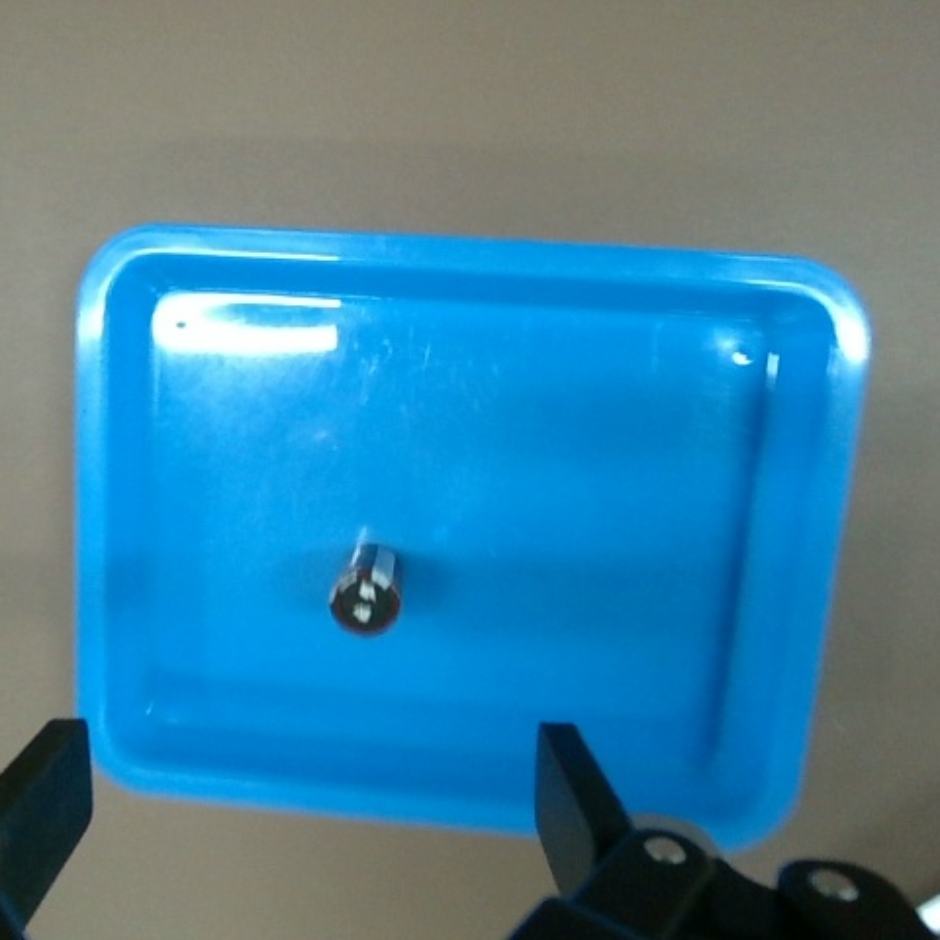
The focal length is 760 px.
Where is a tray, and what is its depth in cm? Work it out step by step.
Pixel: (122, 492)
Opposite edges: (78, 502), (837, 560)
Apparent size = √((837 − 78)² + (560 − 502)²) = 761 px
Actual size ≈ 33.5 cm
Distance from the camera = focal length × actual size ÷ apparent size = 760 × 33.5 ÷ 761 = 33.5 cm
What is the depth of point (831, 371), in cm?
31.1
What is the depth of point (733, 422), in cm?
34.4
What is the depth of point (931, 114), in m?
0.319
